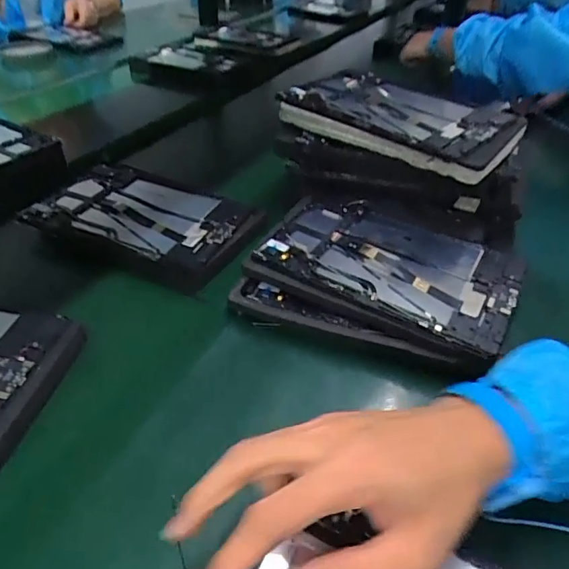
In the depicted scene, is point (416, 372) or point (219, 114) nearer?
point (416, 372)

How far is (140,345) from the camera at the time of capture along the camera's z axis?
1.421 feet

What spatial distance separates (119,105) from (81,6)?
35.1 centimetres

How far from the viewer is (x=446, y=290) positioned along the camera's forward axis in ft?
1.468

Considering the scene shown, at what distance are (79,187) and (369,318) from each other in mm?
402

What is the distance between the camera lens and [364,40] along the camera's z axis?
54.98 inches

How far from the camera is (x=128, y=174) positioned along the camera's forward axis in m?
0.626

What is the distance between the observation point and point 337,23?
1249mm

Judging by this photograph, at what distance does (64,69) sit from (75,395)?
99.2 cm

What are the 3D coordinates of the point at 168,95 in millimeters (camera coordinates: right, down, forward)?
(-251, -409, 1023)

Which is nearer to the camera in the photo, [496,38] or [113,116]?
[496,38]

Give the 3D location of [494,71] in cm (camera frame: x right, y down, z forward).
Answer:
(36.3, -36.8, 81.9)

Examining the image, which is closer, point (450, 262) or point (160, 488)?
point (160, 488)

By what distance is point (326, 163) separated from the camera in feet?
1.755

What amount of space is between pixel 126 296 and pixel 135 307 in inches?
0.80

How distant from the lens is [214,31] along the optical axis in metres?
1.113

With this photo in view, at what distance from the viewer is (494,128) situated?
1.647 ft

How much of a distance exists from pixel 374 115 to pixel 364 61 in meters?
1.081

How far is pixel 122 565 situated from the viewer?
0.983 feet

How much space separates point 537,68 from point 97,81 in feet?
2.847

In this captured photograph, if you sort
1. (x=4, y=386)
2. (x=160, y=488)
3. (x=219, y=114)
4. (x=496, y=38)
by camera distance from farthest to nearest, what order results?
(x=219, y=114), (x=496, y=38), (x=4, y=386), (x=160, y=488)

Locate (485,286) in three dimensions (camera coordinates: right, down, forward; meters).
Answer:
(0.189, 0.002, 0.445)

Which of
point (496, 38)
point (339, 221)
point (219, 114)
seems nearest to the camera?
point (339, 221)
